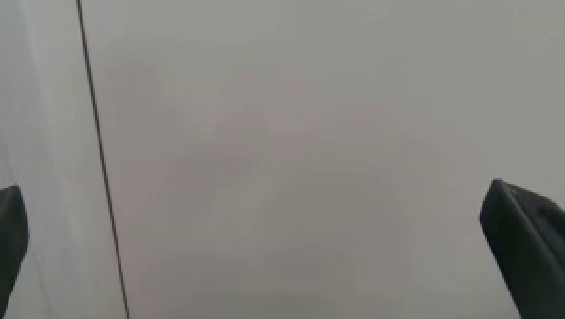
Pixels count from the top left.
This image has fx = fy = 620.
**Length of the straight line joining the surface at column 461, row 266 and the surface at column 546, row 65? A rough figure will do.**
The distance of the surface at column 461, row 266 from the surface at column 546, row 65 is about 187 mm.

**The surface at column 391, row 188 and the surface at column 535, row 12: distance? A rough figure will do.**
Measured point to point, the surface at column 391, row 188 and the surface at column 535, row 12 are 149 mm apart.

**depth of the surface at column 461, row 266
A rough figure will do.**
The estimated depth of the surface at column 461, row 266 from the camera is 540 mm.

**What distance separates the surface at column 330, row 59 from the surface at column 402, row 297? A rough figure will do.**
The real-world distance between the surface at column 330, row 59 and the surface at column 402, row 297 is approximately 250 mm.

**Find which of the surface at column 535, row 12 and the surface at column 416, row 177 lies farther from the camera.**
Comparing how far the surface at column 535, row 12 and the surface at column 416, row 177 are from the camera, the farther is the surface at column 416, row 177.

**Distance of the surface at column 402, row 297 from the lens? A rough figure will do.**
Seen from the camera, the surface at column 402, row 297 lies at a depth of 555 mm.

